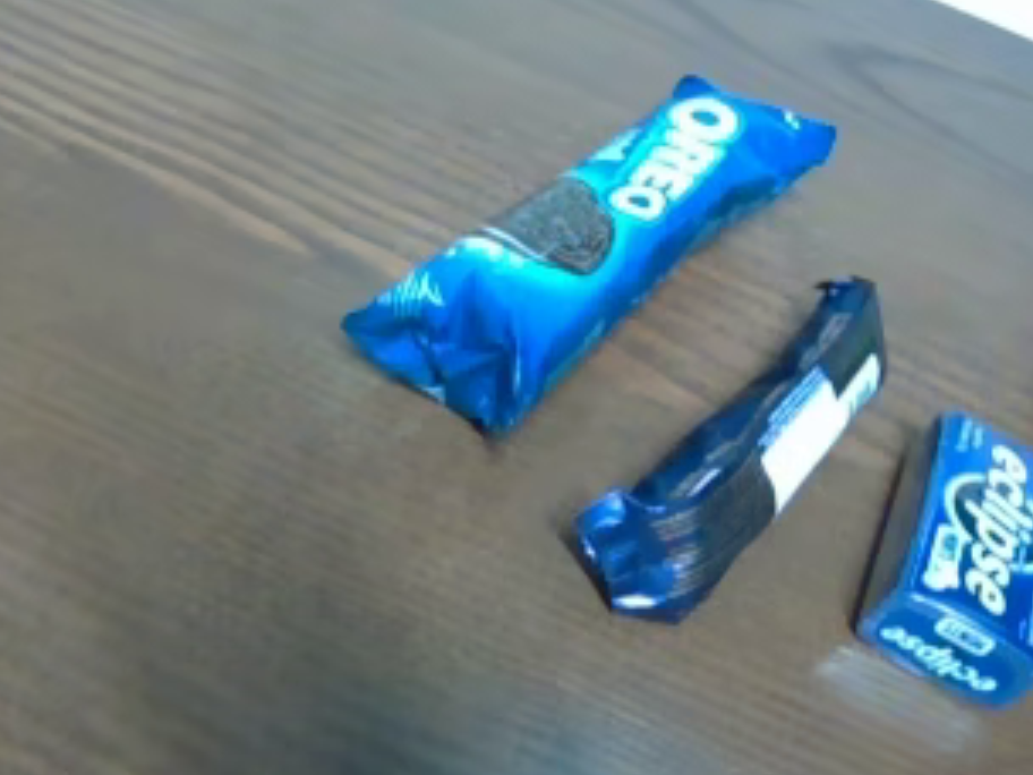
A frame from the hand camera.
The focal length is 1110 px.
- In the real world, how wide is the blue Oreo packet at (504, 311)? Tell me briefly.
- About 0.039 m across.
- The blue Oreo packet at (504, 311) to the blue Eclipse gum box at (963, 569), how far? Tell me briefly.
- Looks like 0.128 m.
